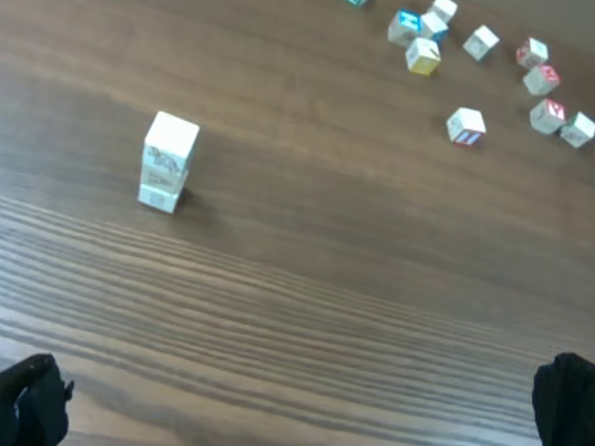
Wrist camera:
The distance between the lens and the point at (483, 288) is 0.500 m.
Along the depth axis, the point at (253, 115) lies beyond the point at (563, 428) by 0.409 m.
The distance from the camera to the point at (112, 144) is 0.433 m.
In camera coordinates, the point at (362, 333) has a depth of 0.434 m.
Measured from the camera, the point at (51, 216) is 0.389 m away.
